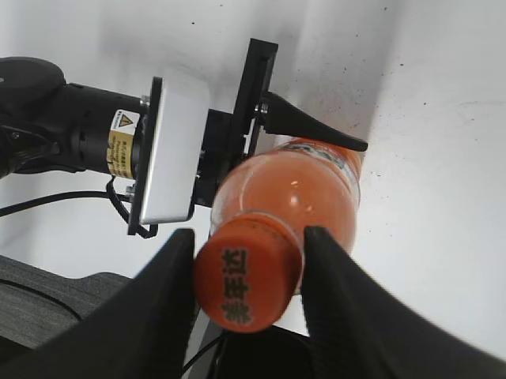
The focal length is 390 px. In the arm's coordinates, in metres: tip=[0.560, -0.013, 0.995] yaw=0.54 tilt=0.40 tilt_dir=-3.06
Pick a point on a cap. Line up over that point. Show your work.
Cap: pixel (247, 285)
Spot straight below the gripper: (250, 256)
Gap right in the image ≈ 0.005 m
Gap up in the image ≈ 0.001 m
Image right, in the arm's axes = (cos(yaw), sin(yaw)) = (cos(0.54), sin(0.54)) = (0.858, 0.514)
Image up, in the arm's axes = (-sin(yaw), cos(yaw)) = (-0.514, 0.858)
Move = gap right * image right + gap up * image up = 0.005 * (0.858, 0.514) + 0.001 * (-0.514, 0.858) = (0.004, 0.003) m
Goal = tip + move = (0.560, -0.013) + (0.004, 0.003) = (0.564, -0.010) m
Length of the move = sqrt(0.004^2 + 0.003^2) = 0.005 m
Already lined up (within 0.02 m)? 0.005 < 0.02, so yes
